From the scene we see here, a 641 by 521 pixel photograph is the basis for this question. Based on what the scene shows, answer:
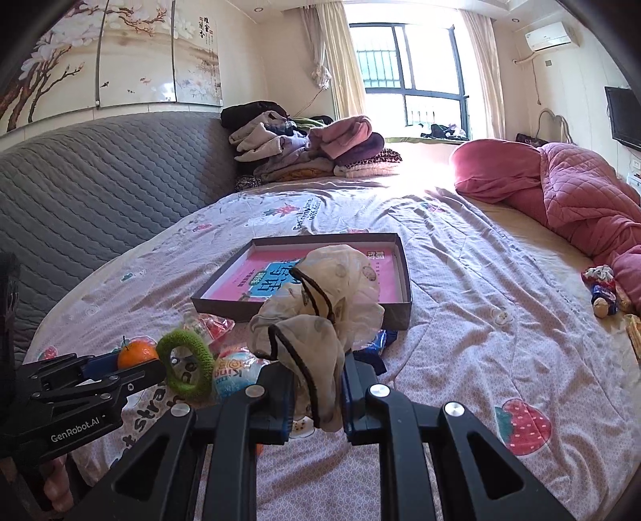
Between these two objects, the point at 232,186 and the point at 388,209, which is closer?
the point at 388,209

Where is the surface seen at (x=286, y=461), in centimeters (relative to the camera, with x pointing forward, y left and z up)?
(15.5, 2.5, -14.3)

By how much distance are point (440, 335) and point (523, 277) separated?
0.208m

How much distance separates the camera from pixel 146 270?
0.497m

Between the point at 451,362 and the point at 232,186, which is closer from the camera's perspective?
the point at 451,362

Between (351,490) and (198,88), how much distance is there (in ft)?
6.795

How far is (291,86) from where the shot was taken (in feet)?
7.180

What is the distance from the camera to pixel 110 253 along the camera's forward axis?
2.020 ft

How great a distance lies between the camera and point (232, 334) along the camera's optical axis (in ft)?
0.967

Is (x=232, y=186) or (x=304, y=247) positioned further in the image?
(x=232, y=186)

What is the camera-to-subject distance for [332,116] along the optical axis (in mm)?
2351

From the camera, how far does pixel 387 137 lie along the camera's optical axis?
2495 mm

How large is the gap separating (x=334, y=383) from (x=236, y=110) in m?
1.719

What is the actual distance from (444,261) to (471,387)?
0.261 metres

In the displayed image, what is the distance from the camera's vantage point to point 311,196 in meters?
0.846

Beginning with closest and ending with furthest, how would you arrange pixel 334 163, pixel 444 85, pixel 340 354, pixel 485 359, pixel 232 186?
1. pixel 340 354
2. pixel 485 359
3. pixel 334 163
4. pixel 232 186
5. pixel 444 85

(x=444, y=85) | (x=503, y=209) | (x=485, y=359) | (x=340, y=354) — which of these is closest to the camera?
(x=340, y=354)

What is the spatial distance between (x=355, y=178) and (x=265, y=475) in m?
1.289

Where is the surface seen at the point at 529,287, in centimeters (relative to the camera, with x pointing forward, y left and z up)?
(27.3, -32.5, -1.0)

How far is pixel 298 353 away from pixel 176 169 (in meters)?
1.198

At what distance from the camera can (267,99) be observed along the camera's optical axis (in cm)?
225.7

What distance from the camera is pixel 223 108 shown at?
1.557m

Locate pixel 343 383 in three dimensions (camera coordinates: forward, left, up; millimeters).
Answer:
(85, -9, -38)
